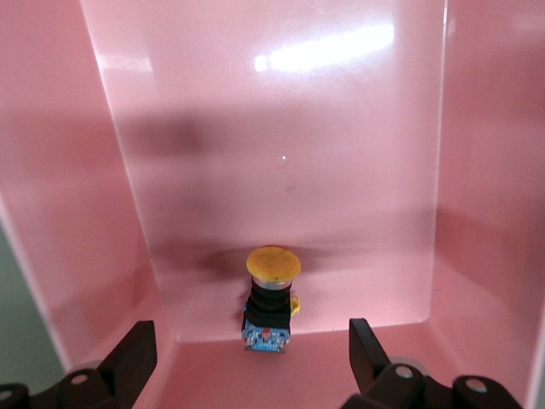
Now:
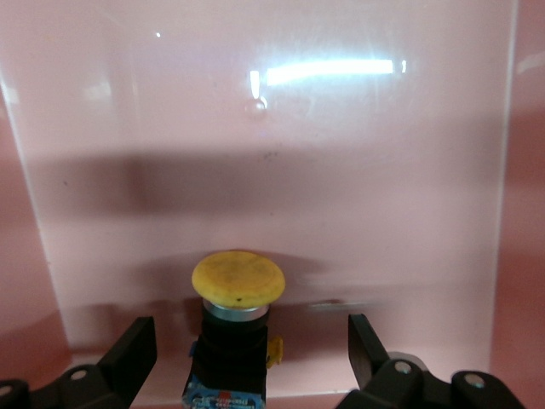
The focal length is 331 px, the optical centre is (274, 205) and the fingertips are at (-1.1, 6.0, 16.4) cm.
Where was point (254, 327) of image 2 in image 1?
[283, 293]
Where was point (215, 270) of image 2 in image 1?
[260, 261]
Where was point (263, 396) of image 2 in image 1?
[289, 332]
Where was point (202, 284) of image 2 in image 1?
[254, 269]
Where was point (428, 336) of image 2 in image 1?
[391, 290]
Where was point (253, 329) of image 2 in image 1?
[283, 294]
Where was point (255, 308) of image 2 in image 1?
[284, 282]
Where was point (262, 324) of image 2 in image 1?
[288, 290]
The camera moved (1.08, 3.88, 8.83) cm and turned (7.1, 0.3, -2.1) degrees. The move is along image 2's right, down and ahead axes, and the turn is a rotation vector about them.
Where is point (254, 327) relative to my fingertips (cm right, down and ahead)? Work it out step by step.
Same point in image 1: (283, 293)
Lens distortion: small
Without the rotation = (283, 293) rotated by (-7.1, -0.3, 2.1) degrees = (277, 339)
Shift in x = 277 - 254 = 23 px
Pixels from centre = 277 - 274 = 3 px
Depth = (focal length * move right - pixels from centre * move ahead) / shift = (331 * 1.08 - 3 * 8.83) / 23 = (357.48 - 26.49) / 23 = 330.99 / 23 = 14.4 cm
Right of the camera = (x - centre x) * depth / focal length = (254 - 274) * 14.4 / 331 = -0.9 cm
Down from the camera = (y - centre y) * depth / focal length = (327 - 205) * 14.4 / 331 = 5.3 cm
Offset = (right, down, depth) - fingertips = (-0.9, 5.3, 14.4) - (-1.1, 6.0, 16.4) = (0.2, -0.7, -2.0) cm
Between the fingers? yes
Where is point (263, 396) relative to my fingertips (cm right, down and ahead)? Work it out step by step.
Same point in image 1: (289, 332)
Lens distortion: small
Without the rotation = (289, 332) rotated by (-7.1, -0.3, 2.1) degrees = (282, 382)
Shift in x = 282 - 263 = 19 px
Pixels from centre = 282 - 274 = 8 px
Depth = (focal length * move right - pixels from centre * move ahead) / shift = (331 * 1.08 - 8 * 8.83) / 19 = (357.48 - 70.64) / 19 = 286.84 / 19 = 15.1 cm
Right of the camera = (x - centre x) * depth / focal length = (263 - 274) * 15.1 / 331 = -0.5 cm
Down from the camera = (y - centre y) * depth / focal length = (396 - 205) * 15.1 / 331 = 8.7 cm
Offset = (right, down, depth) - fingertips = (-0.5, 8.7, 15.1) - (-1.1, 6.0, 16.4) = (0.6, 2.7, -1.3) cm
Between the fingers? no
